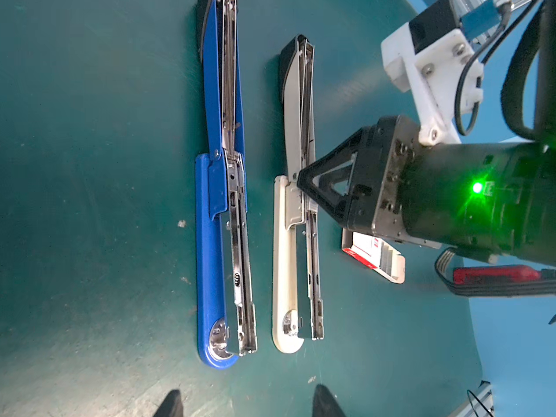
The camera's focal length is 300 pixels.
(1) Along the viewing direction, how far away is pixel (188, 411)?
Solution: 0.188 meters.
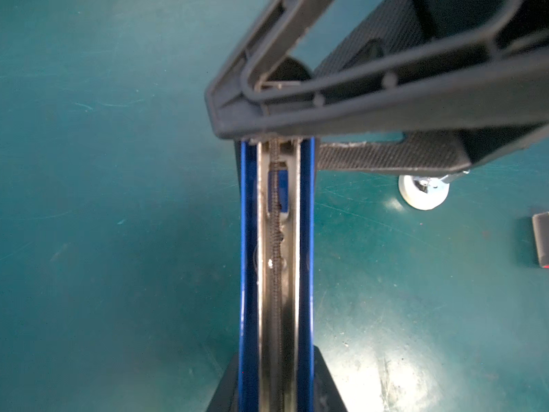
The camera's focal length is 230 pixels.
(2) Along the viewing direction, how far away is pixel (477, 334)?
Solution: 0.164 meters.
